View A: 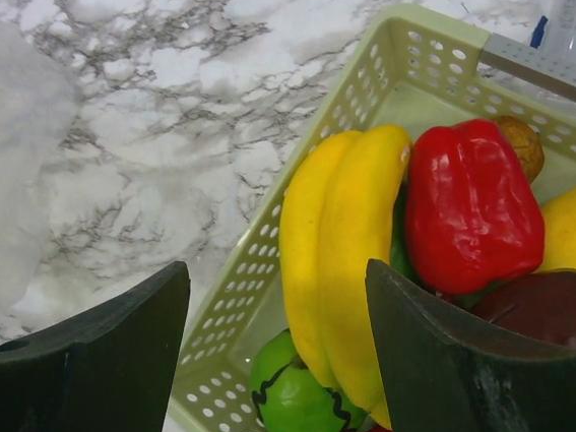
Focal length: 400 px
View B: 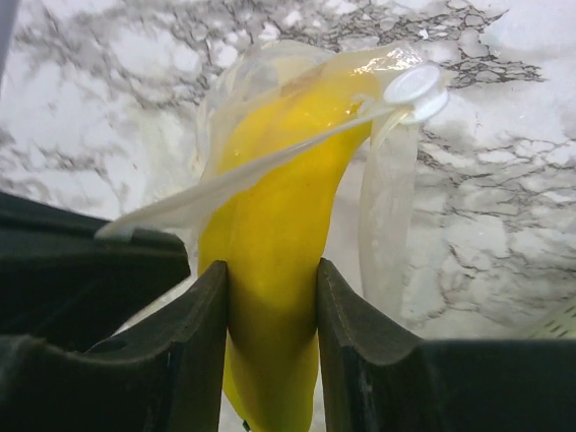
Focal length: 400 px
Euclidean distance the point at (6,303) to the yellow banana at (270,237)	0.07 m
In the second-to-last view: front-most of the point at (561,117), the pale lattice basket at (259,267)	the point at (561,117)
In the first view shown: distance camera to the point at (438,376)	0.08 m
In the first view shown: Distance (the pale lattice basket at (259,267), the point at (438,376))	0.22 m
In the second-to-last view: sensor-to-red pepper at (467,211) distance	0.19 m
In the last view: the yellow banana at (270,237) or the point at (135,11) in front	the yellow banana at (270,237)
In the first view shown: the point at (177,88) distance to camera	0.38 m
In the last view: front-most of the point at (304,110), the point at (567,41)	the point at (304,110)
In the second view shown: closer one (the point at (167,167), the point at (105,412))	the point at (105,412)
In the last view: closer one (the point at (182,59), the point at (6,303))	the point at (6,303)
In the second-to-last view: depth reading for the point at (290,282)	0.22 m
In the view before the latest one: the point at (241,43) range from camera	0.36 m
